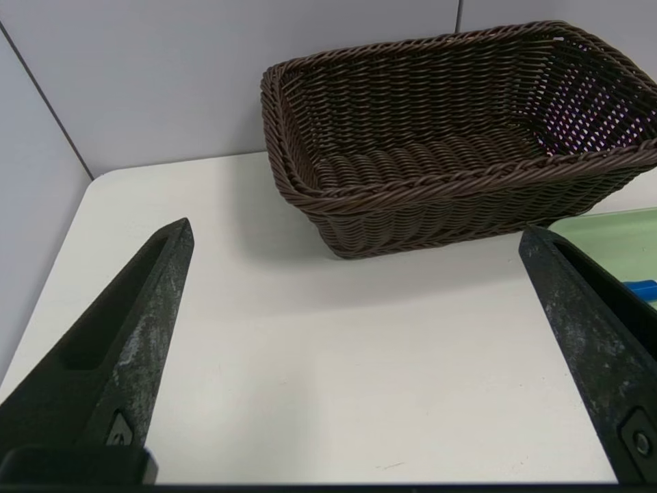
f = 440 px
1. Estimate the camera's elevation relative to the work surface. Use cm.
28.5
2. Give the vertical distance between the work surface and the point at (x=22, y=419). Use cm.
22.5
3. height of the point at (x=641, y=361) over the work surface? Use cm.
21.1
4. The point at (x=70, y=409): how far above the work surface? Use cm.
22.4
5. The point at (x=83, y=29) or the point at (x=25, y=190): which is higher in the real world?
point at (x=83, y=29)
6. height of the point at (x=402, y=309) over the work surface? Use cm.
0.0
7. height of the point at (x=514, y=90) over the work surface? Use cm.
5.0
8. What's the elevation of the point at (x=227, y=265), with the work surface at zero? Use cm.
0.0
